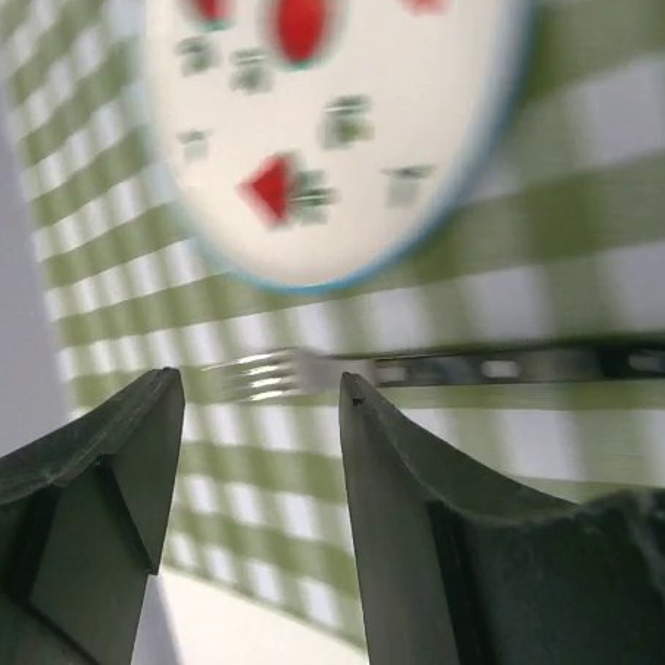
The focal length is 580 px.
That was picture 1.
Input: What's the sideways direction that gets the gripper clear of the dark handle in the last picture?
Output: Left.
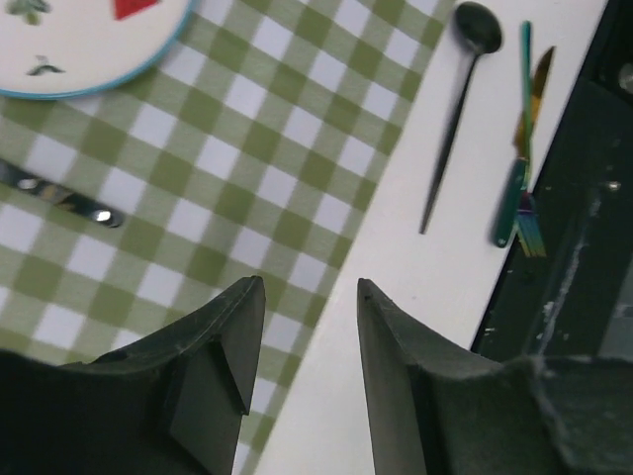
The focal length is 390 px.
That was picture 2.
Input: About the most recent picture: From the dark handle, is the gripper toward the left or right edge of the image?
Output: Left.
